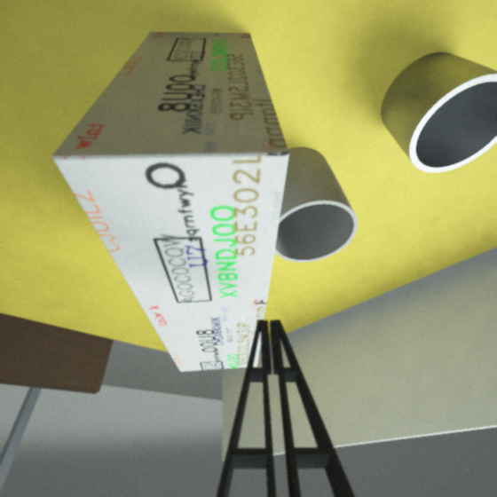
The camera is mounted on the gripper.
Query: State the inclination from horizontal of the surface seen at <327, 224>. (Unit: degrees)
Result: 89°
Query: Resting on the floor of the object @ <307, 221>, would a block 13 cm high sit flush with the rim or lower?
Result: no
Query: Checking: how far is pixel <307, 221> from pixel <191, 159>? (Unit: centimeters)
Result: 26 cm
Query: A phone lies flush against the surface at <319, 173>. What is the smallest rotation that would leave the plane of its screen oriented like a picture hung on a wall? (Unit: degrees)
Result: 1°
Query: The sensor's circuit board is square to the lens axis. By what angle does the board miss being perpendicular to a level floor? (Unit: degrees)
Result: 40°
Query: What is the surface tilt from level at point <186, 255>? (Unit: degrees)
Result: 0°
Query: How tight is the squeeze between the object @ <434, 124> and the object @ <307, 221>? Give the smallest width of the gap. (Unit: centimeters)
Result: 6 cm
